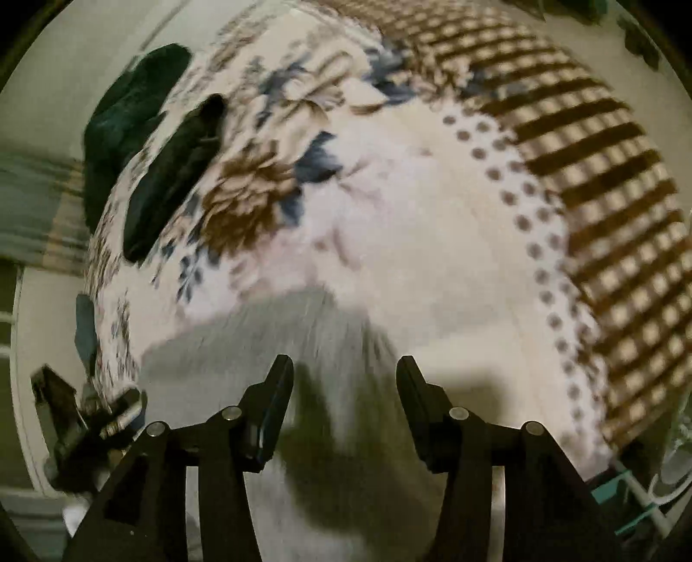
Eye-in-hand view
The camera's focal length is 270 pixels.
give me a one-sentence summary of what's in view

A black two-fingered gripper is over a grey fuzzy cloth on a floral bed cover with a brown checked border, with a couple of dark cloth items lying further back.

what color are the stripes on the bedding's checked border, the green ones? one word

Brown.

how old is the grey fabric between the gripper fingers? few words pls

Can't tell from a photo.

Report the point-to-point distance between the dark green cloth at (173, 182) and point (189, 175). Answer in cm. Digits only.

3.2

